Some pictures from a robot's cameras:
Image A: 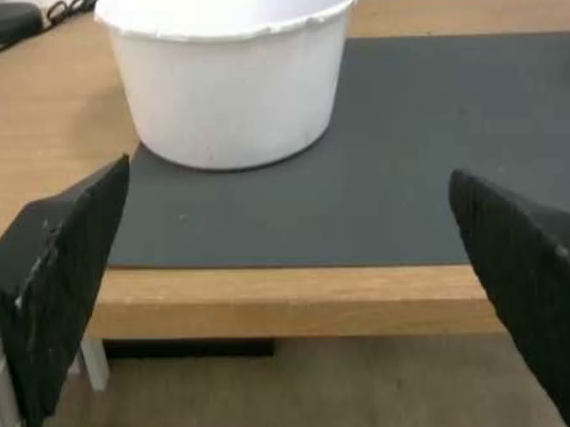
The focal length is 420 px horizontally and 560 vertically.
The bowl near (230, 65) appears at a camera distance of 289 millimeters.
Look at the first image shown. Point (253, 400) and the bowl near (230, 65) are 943 millimeters apart.
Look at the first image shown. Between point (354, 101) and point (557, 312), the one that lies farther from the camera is point (354, 101).
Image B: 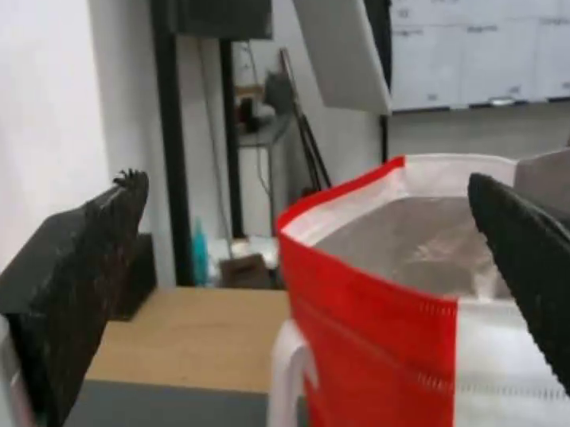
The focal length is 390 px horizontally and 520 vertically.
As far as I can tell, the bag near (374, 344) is 197 millimeters from the camera.
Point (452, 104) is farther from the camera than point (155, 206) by 1611 millimeters.
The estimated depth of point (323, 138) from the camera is 3028 millimeters.
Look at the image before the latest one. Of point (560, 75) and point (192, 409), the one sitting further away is point (192, 409).
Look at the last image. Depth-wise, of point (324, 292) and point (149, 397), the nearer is point (324, 292).
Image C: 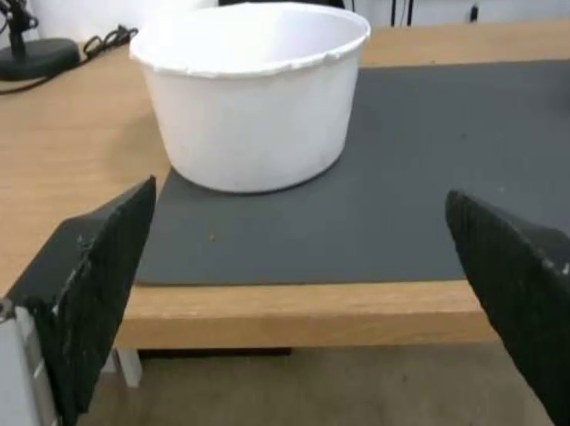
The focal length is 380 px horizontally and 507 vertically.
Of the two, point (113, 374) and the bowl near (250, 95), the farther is point (113, 374).
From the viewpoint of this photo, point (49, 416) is 74 millimeters away.
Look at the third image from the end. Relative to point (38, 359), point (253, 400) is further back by 1038 millimeters.
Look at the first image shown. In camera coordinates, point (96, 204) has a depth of 104 millimeters.
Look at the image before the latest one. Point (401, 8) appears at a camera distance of 2577 millimeters.
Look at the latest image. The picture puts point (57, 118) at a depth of 500 millimeters.
